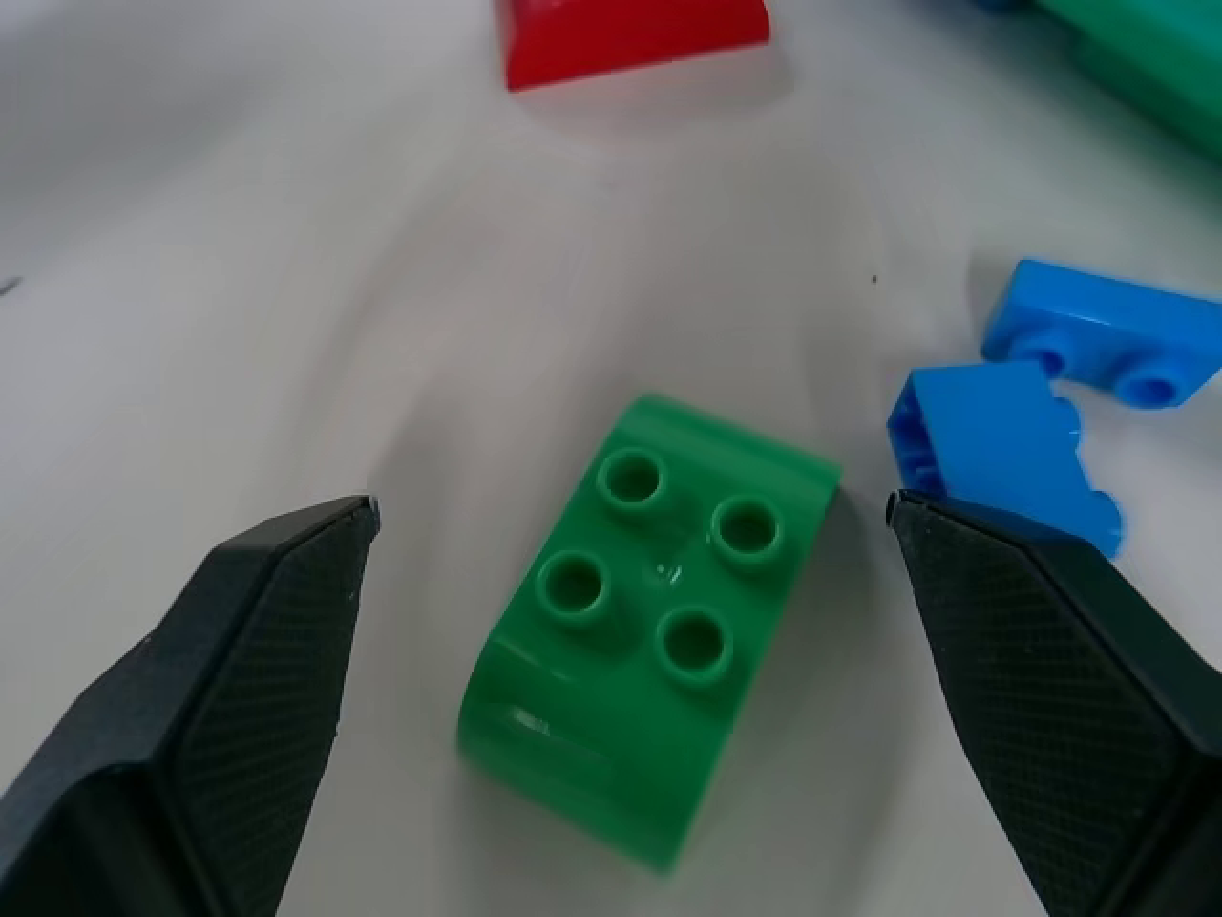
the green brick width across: 0.030 metres
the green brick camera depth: 0.085 metres
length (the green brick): 0.055 metres
